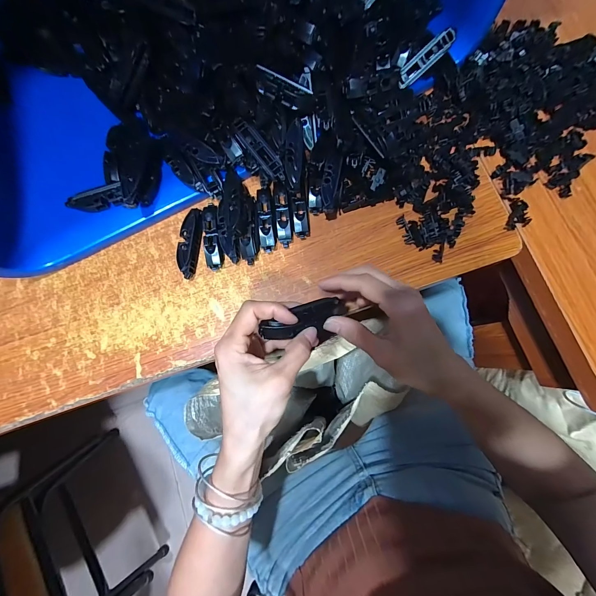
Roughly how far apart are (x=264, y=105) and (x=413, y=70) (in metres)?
0.189

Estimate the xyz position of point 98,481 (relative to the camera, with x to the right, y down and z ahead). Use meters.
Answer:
(-0.512, 0.471, 0.754)

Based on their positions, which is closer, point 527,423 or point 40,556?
point 527,423

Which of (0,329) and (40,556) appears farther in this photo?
(40,556)

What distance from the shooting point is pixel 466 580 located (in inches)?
9.80

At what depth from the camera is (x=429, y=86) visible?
14.43 inches

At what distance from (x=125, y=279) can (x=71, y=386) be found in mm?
127

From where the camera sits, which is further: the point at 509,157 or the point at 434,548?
the point at 509,157

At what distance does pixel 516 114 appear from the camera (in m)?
0.345

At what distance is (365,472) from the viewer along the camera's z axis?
378 mm

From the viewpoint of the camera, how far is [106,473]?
78.1cm

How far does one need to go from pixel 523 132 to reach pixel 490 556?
45.1 centimetres

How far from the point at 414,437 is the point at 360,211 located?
0.323m

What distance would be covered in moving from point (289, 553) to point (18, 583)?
50.9 cm

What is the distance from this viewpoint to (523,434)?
25.1 centimetres

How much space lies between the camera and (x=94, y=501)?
73.2 centimetres

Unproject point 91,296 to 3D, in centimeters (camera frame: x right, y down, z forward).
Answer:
(-23.5, -0.2, 33.4)

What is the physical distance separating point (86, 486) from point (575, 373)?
0.976m

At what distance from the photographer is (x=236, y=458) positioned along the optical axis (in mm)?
221

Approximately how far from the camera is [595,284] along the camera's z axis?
0.330 m

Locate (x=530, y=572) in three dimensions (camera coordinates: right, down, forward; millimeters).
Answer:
(213, 252, 269)

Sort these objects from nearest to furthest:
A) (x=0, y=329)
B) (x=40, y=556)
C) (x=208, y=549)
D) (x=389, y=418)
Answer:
(x=208, y=549) < (x=0, y=329) < (x=389, y=418) < (x=40, y=556)

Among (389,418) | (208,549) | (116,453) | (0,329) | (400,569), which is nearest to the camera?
(208,549)
